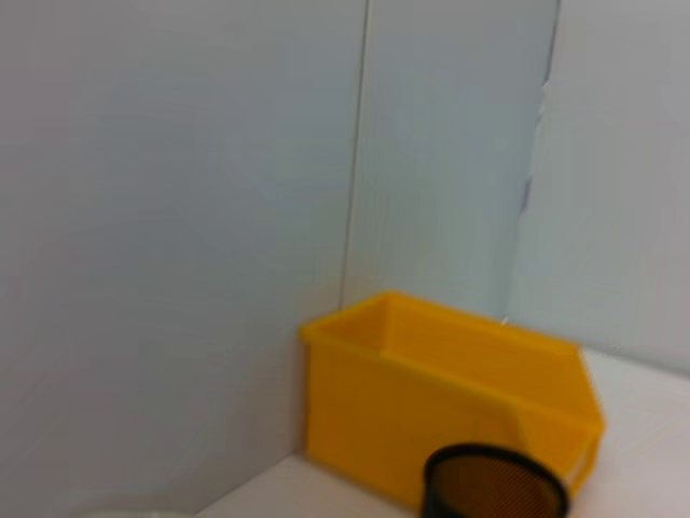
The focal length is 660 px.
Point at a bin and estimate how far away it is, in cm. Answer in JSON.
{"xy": [453, 398], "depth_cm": 46.6}
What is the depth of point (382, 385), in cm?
50.1
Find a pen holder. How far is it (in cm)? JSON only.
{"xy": [494, 489], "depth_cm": 41.9}
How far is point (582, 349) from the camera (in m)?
0.870
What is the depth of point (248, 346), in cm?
49.3
